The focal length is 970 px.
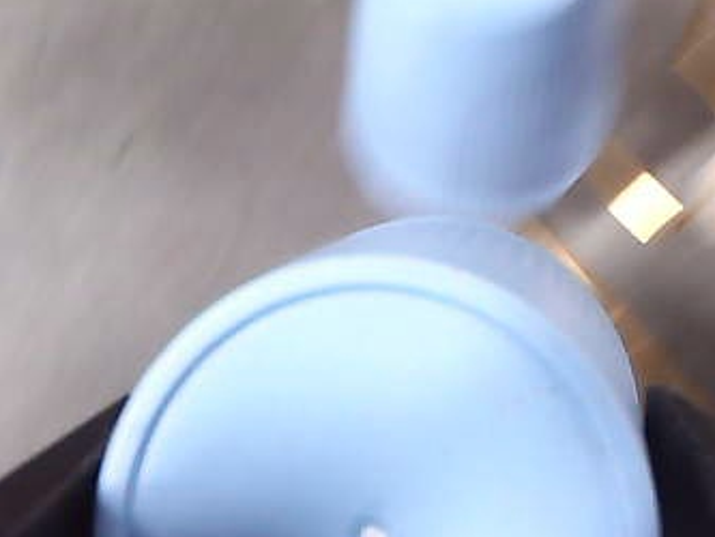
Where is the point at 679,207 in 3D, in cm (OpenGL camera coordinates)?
(11.1, 2.1, -33.1)

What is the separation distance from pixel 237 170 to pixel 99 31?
0.081 metres

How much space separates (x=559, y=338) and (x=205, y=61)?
0.292m

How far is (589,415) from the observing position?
0.096 m

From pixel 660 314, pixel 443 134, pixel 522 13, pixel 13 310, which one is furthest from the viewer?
pixel 13 310

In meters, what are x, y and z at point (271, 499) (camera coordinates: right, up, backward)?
(-0.009, -0.023, -0.100)

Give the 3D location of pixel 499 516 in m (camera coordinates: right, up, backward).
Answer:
(0.014, -0.024, -0.097)

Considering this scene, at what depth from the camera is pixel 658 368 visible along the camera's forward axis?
1.060 feet

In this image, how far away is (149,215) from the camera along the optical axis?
35.5cm

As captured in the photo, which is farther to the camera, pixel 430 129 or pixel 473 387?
pixel 430 129

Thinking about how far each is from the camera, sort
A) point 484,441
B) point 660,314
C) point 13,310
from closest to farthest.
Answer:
point 484,441
point 660,314
point 13,310

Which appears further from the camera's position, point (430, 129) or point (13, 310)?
point (13, 310)

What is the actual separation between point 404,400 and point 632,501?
0.94 inches

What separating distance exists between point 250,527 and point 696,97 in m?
0.284

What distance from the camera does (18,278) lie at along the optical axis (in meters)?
0.356

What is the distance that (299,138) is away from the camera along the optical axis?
0.354m

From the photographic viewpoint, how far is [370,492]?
0.099 meters

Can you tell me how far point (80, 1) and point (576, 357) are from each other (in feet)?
1.078

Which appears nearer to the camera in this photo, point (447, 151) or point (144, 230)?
point (447, 151)

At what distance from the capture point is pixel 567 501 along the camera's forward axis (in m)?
0.096

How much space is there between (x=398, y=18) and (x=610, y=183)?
143 mm

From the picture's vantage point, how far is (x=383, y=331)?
3.92 inches

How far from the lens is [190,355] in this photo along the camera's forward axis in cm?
10.2
